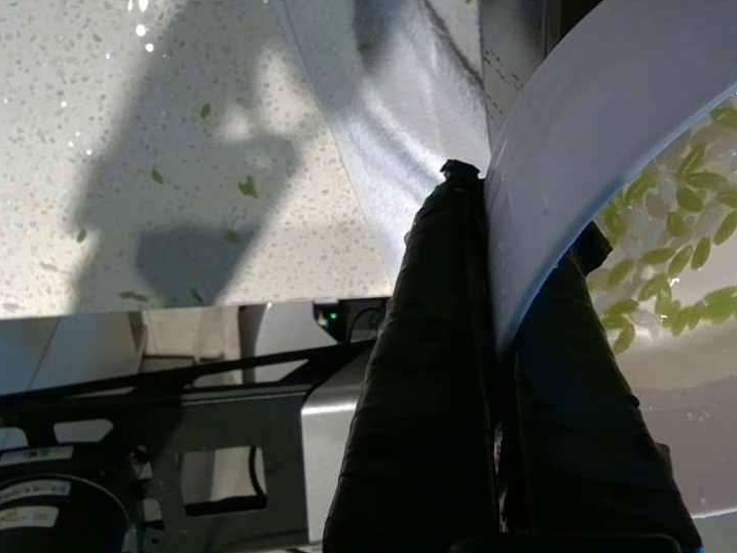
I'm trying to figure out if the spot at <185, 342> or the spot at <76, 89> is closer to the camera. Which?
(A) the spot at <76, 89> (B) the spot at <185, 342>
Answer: A
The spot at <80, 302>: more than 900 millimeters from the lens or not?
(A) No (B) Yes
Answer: A
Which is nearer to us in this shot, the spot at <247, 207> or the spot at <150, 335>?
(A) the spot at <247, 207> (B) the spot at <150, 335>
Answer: A
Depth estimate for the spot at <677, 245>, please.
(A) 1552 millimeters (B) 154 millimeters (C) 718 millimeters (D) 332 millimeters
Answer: B
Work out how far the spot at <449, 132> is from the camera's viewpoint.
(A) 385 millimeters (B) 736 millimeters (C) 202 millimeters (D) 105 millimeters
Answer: A
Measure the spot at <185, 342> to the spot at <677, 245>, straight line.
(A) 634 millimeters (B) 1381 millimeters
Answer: B
